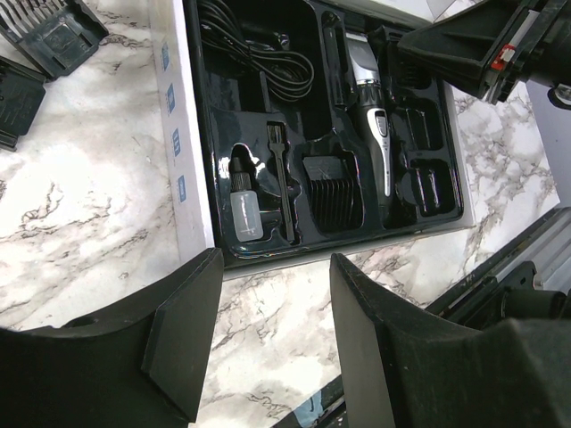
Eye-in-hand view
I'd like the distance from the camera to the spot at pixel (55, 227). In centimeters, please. Approximately 20.9 centimeters.
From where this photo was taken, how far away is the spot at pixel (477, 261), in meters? Approximately 0.440 meters.
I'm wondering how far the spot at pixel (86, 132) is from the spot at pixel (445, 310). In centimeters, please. Approximately 38.9 centimeters.
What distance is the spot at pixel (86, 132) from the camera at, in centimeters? Approximately 22.4 centimeters.
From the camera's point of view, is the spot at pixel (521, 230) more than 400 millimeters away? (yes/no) Yes.
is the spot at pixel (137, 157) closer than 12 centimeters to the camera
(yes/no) No.
